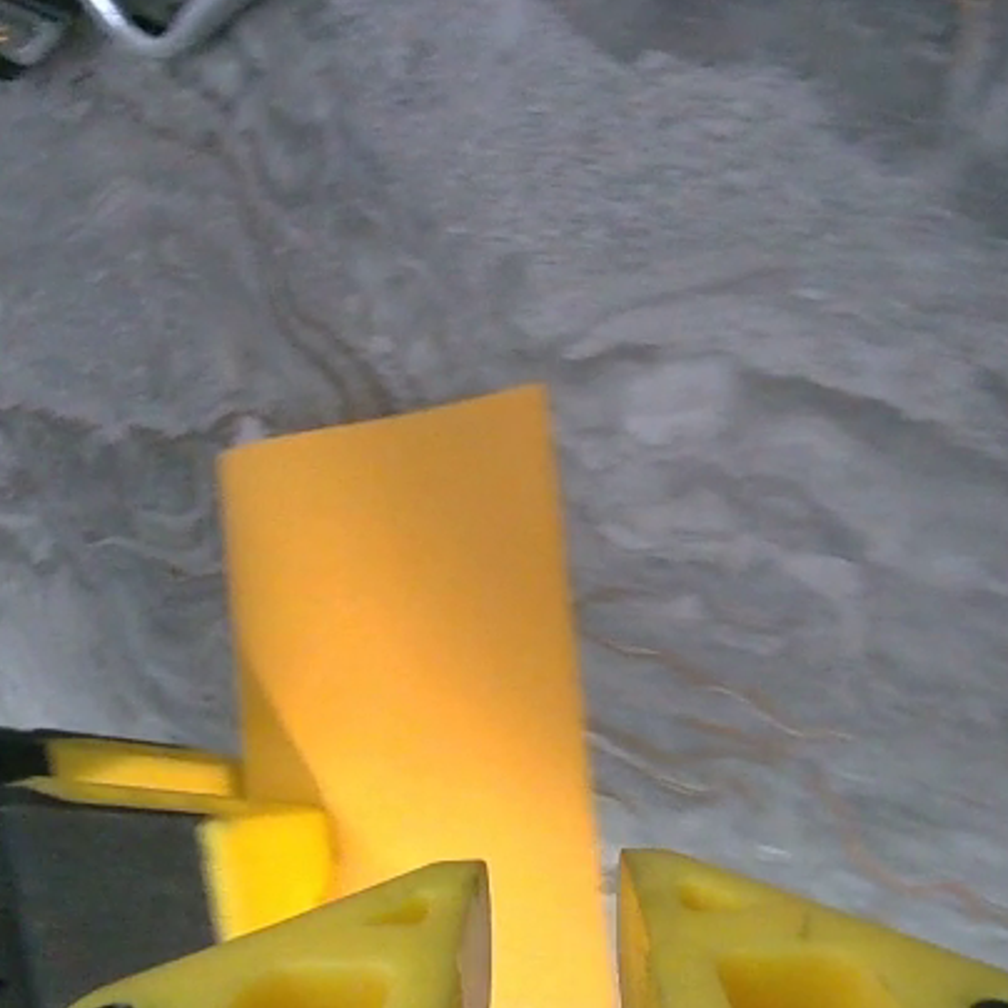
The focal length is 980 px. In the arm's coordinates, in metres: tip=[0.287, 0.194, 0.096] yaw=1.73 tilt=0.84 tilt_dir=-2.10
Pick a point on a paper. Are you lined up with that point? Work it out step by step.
Paper: at (405, 610)
Where the gripper would land if lowered vertically: (886, 771)
Error right in the picture ≈ -0.108 m
Error up in the picture ≈ 0.025 m
Picture right, in the arm's axes = (cos(yaw), sin(yaw)) = (cos(1.73), sin(1.73)) = (-0.159, 0.987)
Picture up, in the arm's axes = (-sin(yaw), cos(yaw)) = (-0.987, -0.159)
Move = error right * picture right + error up * picture up = -0.108 * (-0.159, 0.987) + 0.025 * (-0.987, -0.159) = (-0.008, -0.111) m
Goal = tip + move = (0.287, 0.194) + (-0.008, -0.111) = (0.279, 0.083) m
Distance to move = sqrt((-0.008)^2 + (-0.111)^2) = 0.111 m
Lined up (within 0.02 m)? 0.111 >= 0.02, so no
